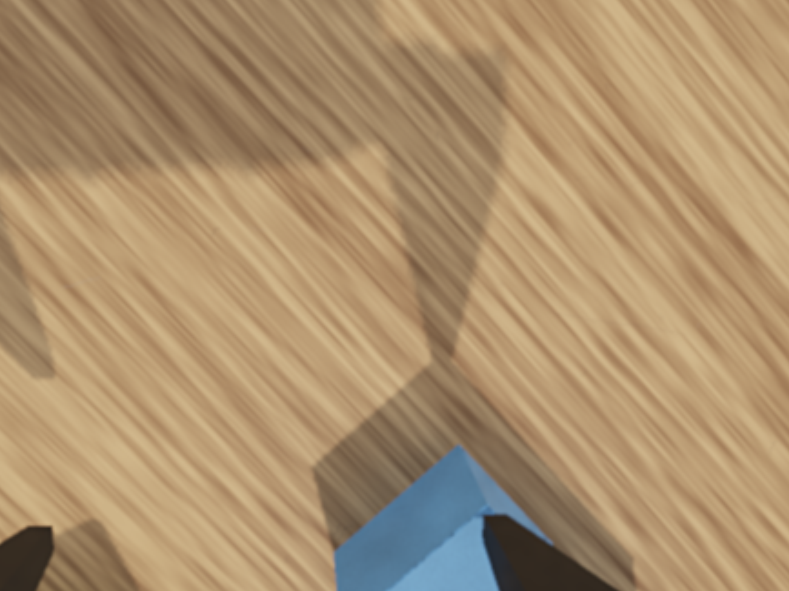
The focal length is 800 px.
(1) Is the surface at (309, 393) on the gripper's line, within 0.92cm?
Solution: nope
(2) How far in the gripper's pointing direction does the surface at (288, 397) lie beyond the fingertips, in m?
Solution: Around 0.033m forward.
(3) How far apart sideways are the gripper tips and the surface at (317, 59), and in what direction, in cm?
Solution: Close to 1.1cm to the right.
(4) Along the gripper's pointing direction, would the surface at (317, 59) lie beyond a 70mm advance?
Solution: nope
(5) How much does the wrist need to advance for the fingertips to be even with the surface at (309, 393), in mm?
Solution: About 33mm.
